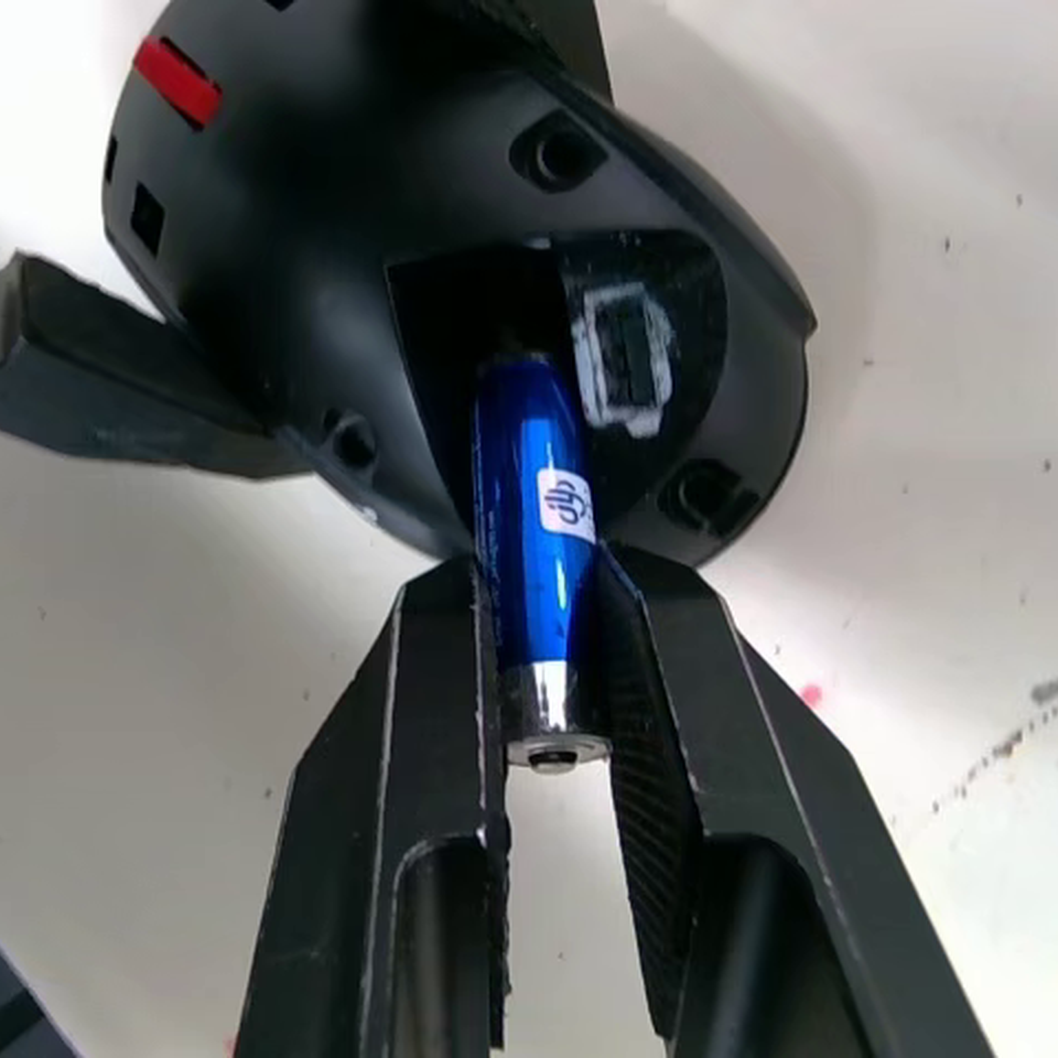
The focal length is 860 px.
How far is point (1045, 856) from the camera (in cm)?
10.8
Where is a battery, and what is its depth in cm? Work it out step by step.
Position in the image: (536, 541)
Edges: (525, 353), (551, 771)
Size in pixels = √((551 − 525)² + (771 − 353)²) = 419 px
True size ≈ 4.8 cm
Distance from the camera = focal length × true size / size in pixels = 860 × 4.8 / 419 = 9.9 cm
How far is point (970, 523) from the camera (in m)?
0.11
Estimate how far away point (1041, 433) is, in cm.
10.4
